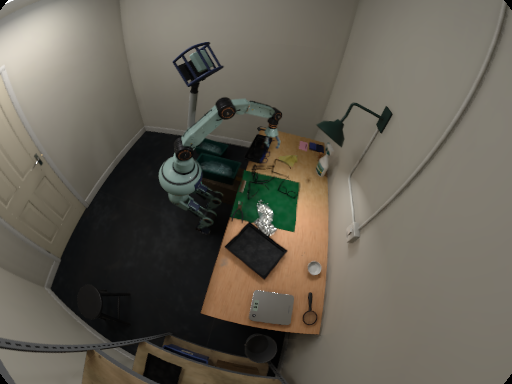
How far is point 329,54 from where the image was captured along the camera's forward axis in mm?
1447

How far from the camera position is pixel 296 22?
1.261 m

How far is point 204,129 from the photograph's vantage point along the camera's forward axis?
1.016 m

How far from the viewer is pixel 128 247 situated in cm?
163.1

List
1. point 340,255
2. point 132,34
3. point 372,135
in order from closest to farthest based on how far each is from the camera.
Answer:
1. point 372,135
2. point 340,255
3. point 132,34

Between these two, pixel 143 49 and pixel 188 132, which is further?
pixel 143 49

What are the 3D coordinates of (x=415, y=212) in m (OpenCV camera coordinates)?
(0.505, 0.065, 0.447)

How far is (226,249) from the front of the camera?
3.387 feet

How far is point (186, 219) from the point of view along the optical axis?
1.919 m

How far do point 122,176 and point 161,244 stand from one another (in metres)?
1.238

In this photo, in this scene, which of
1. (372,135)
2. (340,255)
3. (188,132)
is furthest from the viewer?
(188,132)

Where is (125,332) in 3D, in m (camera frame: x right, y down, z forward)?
(-1.221, 1.315, 1.117)

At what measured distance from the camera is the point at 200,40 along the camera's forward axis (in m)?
1.546

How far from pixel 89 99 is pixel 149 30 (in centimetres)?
109.1

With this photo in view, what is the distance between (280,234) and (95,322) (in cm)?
205.1

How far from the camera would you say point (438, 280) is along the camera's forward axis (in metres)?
0.279

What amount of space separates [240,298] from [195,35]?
2.423 metres

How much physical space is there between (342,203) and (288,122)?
4.889ft

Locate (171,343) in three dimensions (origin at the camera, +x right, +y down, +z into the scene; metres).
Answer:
(-0.700, 1.254, 1.100)

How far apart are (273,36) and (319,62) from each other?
1.762ft

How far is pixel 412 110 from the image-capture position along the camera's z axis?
496 millimetres

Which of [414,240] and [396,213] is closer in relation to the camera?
[414,240]

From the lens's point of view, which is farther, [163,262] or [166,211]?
[166,211]
